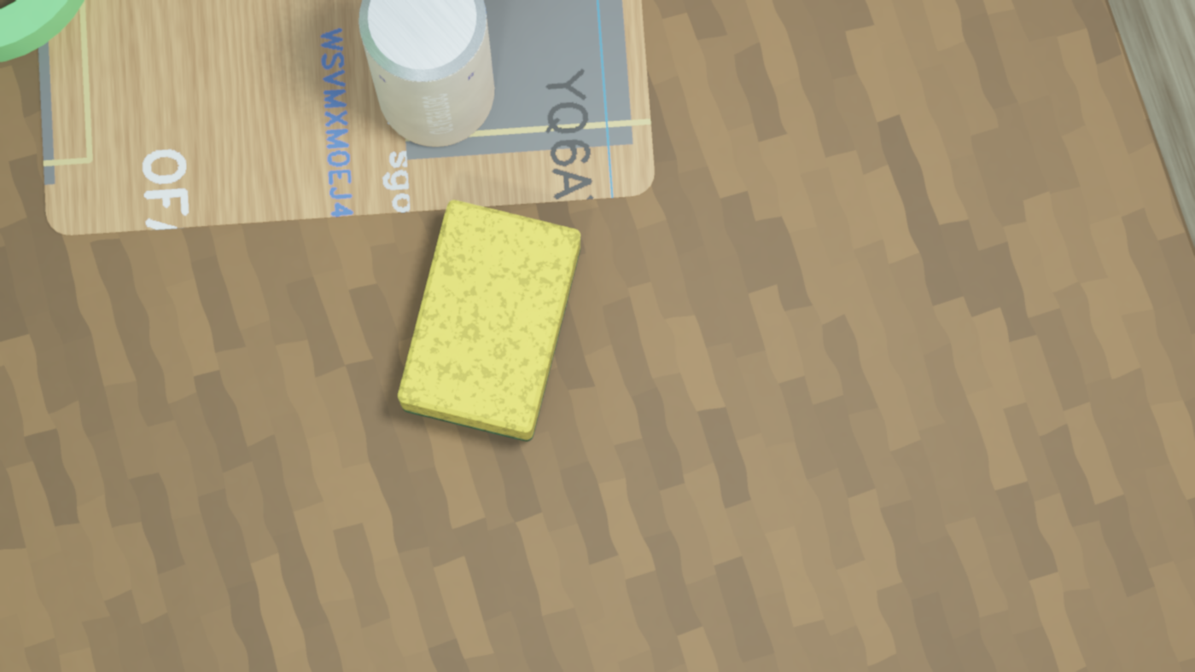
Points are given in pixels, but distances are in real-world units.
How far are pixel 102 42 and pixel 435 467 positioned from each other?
24.9cm

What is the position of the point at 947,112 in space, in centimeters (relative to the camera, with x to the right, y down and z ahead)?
(16.0, -10.2, 145.6)

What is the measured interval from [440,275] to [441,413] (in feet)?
0.199

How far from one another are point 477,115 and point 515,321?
9.6 cm

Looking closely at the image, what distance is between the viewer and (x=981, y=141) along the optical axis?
145.4cm

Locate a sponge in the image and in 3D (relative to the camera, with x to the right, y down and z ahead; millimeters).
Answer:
(490,321), at (-47, -7, 1403)

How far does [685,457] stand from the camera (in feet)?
4.692

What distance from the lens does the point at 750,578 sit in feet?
4.664

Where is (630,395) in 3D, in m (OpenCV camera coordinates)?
(0.015, 0.027, 1.434)

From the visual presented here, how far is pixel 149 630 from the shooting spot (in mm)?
1417

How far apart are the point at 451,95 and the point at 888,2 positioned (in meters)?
0.229

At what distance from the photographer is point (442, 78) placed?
1.324m

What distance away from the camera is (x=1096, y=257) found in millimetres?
1445

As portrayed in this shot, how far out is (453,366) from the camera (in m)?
1.399

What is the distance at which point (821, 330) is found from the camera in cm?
143.9
